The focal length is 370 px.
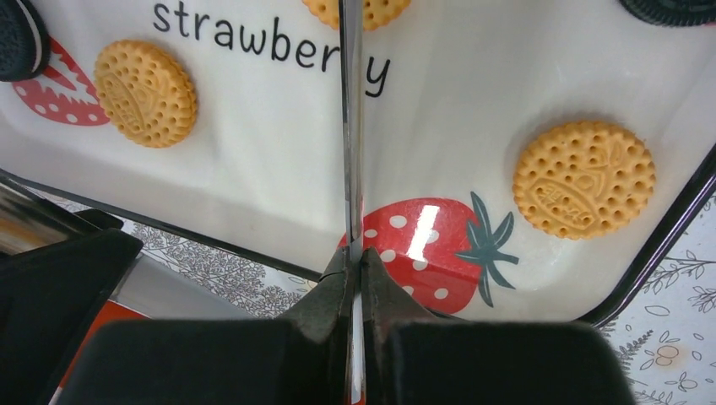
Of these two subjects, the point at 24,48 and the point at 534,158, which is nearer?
the point at 534,158

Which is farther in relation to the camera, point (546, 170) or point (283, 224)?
point (283, 224)

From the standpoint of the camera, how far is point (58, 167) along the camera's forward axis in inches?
8.36

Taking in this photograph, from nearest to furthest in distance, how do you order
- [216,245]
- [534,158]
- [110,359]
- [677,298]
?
[110,359]
[534,158]
[677,298]
[216,245]

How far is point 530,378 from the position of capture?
0.099 feet

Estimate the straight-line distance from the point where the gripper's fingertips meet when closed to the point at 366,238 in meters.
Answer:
0.035

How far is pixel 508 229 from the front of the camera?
16.5cm

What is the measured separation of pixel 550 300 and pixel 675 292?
0.176ft

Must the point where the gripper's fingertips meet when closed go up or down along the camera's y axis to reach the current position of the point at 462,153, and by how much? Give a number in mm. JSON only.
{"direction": "up", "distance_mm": 41}

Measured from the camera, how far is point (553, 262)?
166mm

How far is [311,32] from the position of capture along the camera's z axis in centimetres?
14.7

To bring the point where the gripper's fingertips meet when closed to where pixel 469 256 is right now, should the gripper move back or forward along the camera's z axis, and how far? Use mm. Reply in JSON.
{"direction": "forward", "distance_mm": 26}

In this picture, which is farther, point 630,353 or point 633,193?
point 630,353

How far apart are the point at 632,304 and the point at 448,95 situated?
133 millimetres

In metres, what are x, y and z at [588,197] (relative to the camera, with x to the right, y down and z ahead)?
(0.087, -0.004, 0.139)

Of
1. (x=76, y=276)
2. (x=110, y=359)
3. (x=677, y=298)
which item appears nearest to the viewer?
(x=110, y=359)

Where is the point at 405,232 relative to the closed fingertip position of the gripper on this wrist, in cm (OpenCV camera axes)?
(2.2, -0.6, 2.8)

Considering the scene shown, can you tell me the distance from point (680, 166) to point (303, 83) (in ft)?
0.491

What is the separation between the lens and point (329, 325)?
0.070 meters

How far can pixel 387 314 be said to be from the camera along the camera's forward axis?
0.257 feet

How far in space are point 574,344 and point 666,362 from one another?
0.211 meters

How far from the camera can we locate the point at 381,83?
0.492 feet

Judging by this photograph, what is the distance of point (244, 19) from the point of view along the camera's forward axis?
0.151 m

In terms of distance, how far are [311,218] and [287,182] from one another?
0.022 meters

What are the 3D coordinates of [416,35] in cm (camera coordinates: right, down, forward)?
(2.1, -6.5, 13.9)

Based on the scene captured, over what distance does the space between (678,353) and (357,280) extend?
0.180 metres

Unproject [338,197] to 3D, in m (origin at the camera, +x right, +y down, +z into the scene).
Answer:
(-0.011, -0.004, 0.178)
